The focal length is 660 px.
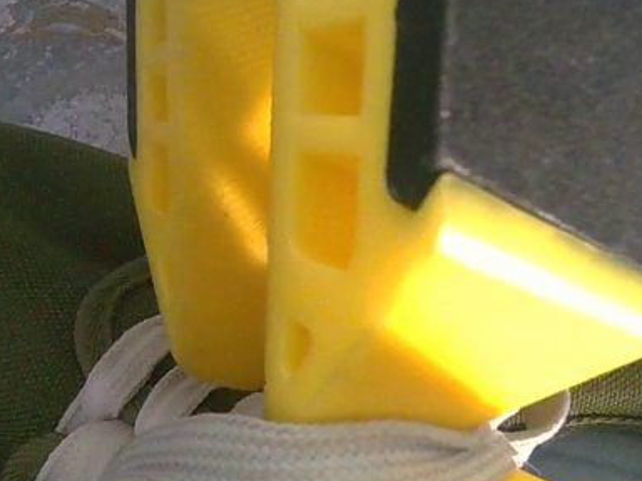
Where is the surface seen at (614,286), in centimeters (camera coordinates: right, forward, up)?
(2.3, 5.1, -0.4)

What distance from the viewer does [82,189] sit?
13.0 cm

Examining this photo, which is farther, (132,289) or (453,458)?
(132,289)

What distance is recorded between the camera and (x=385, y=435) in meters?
0.06

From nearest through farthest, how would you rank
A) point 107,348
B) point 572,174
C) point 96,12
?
point 572,174 → point 107,348 → point 96,12

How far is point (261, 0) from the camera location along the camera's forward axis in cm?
8.9

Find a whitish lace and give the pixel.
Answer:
(298,465)

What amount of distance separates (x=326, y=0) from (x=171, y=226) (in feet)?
0.15

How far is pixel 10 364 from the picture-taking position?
4.46 inches

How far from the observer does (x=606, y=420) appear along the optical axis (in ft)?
0.46

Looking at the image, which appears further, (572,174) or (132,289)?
(132,289)

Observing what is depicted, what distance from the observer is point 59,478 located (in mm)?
98

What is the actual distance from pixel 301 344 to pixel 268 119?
0.129ft

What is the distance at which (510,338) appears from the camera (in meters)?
0.05

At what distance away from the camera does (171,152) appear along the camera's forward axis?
0.09m

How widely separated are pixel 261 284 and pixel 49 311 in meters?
0.05

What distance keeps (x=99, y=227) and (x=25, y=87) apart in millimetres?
87

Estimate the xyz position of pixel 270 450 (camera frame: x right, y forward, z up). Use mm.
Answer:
(-5, 64, -20)
